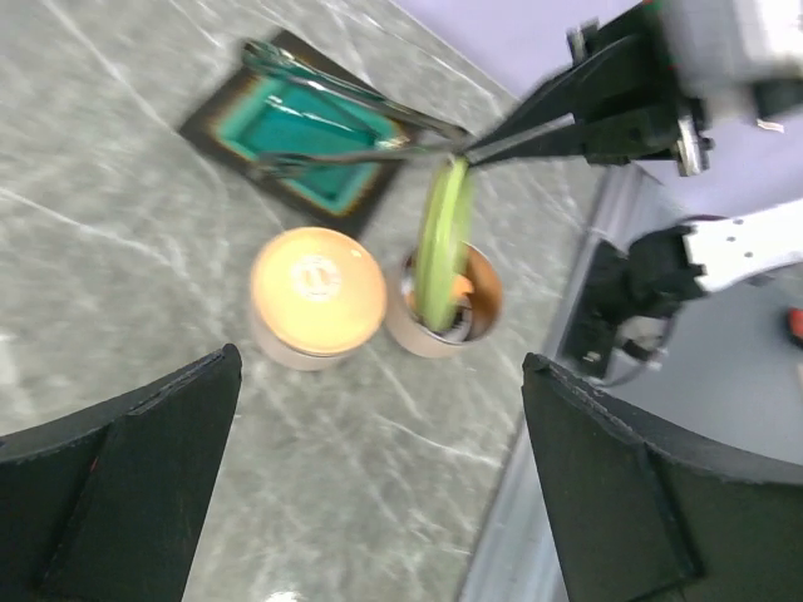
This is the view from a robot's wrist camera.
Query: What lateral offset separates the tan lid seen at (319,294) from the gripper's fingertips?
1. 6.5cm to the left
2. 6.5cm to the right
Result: 1
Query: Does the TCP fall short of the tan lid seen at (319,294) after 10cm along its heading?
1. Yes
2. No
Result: 1
